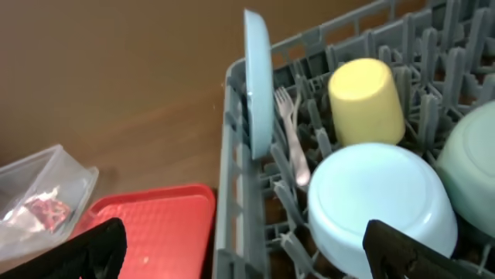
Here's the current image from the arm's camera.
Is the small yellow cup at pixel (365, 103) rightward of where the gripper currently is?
yes

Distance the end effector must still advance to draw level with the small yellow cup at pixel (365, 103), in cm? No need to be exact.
15 cm

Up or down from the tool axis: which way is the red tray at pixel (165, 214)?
down

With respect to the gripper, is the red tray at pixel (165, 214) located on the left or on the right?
left

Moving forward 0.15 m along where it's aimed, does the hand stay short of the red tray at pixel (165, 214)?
yes

